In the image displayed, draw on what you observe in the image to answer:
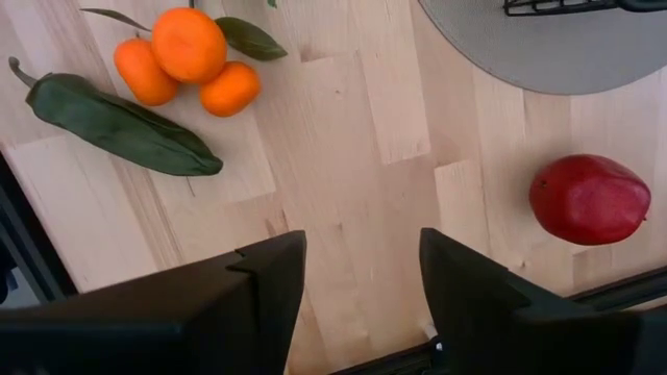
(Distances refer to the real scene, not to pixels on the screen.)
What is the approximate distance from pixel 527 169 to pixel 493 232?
0.232 ft

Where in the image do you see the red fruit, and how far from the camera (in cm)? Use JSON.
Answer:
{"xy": [589, 198], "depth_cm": 26.8}

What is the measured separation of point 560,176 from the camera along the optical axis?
0.933 ft

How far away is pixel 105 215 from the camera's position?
275mm

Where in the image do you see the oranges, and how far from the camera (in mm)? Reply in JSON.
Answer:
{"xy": [188, 57], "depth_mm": 202}

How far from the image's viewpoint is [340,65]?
0.269m

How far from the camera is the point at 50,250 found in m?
0.274

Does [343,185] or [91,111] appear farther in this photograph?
[343,185]

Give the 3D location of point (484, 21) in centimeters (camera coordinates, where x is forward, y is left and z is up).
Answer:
(27.6, -12.7, 13.8)

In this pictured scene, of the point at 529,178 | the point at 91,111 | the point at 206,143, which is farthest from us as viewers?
the point at 529,178

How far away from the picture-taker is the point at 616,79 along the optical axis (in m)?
0.309

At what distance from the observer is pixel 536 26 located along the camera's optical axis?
0.283 meters

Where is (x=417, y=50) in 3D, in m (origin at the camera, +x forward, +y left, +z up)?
(0.275, -0.071, 0.113)

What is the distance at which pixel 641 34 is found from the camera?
300mm

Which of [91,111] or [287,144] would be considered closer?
[91,111]

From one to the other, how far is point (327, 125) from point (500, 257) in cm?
23.0

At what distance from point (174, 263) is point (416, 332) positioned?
25.6 cm

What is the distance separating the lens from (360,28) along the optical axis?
0.263 m

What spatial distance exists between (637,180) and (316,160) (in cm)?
26.4
